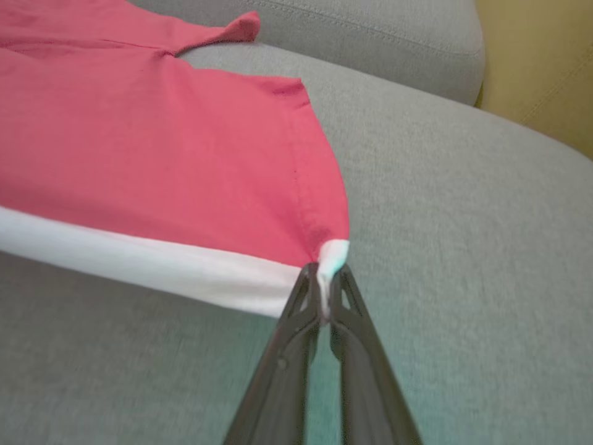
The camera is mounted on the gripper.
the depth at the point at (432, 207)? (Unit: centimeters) 18.8cm
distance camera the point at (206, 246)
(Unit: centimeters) 12.6cm
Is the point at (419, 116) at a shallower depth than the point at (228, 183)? no
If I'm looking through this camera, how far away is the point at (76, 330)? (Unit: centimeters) 12.0cm
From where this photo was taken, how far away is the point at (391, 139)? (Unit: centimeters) 21.7cm
